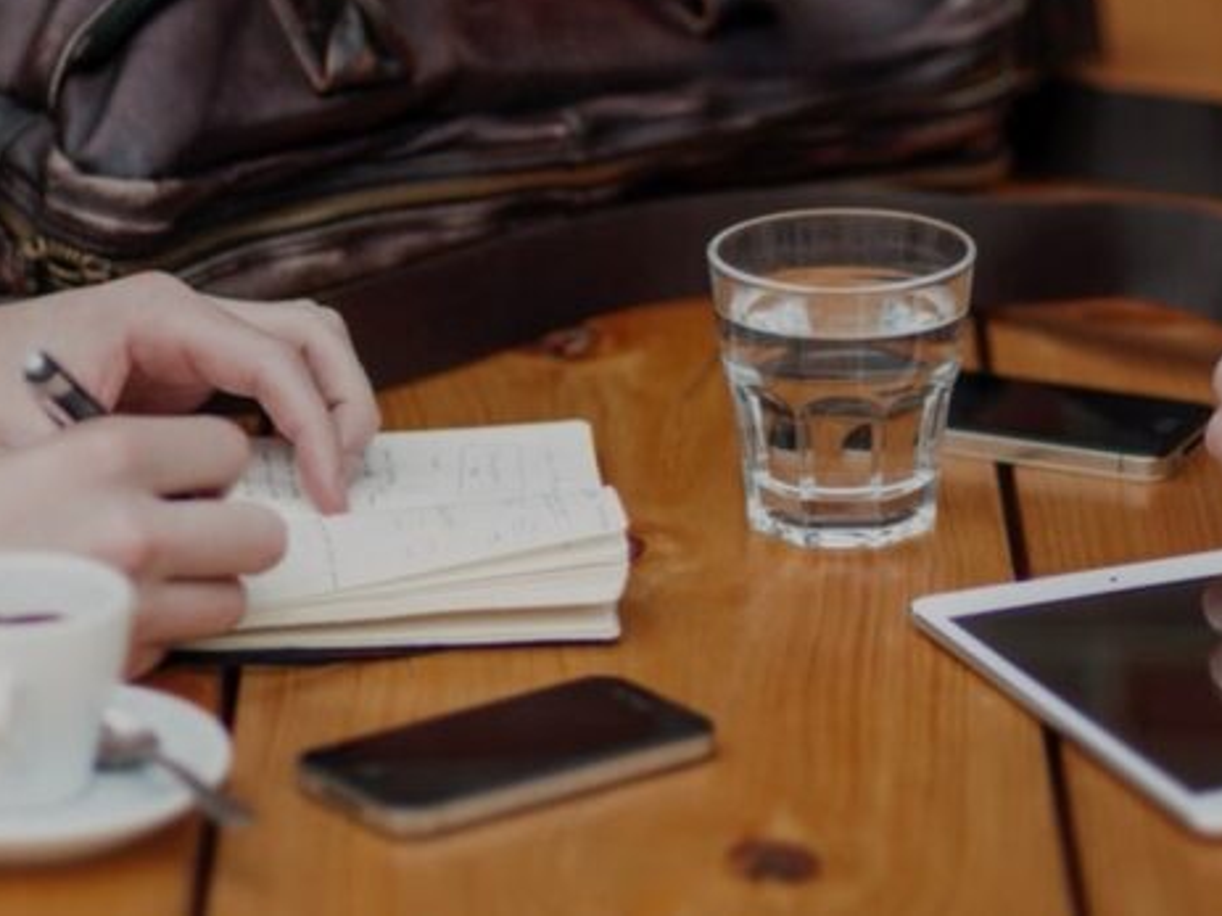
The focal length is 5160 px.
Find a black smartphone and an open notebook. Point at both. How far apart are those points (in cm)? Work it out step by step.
Black smartphone: pixel (505, 756), depth: about 140.2 cm
Open notebook: pixel (442, 545), depth: about 150.5 cm
Offset across the image: about 5.7 cm
Depth offset = 150.5 - 140.2 = 10.3 cm
Straight-line distance = sqrt(offset across the image^2 + depth offset^2) = sqrt(5.7^2 + 10.3^2) = 11.8 cm
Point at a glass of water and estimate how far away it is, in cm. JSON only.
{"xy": [840, 368], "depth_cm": 157.2}
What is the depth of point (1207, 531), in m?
1.594
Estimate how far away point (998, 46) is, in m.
1.918
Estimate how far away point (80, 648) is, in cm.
133.4
